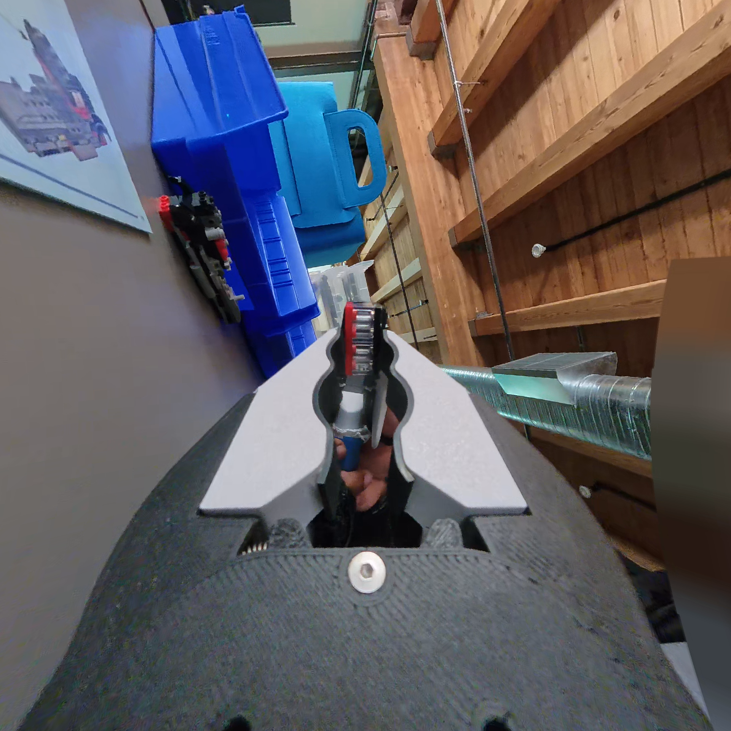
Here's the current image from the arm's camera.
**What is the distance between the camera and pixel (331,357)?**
113 mm

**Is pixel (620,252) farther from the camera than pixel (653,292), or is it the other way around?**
Pixel (620,252)

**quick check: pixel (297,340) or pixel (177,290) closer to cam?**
Pixel (177,290)

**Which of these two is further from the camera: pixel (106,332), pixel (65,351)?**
Pixel (106,332)

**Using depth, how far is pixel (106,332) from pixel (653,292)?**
2771 mm

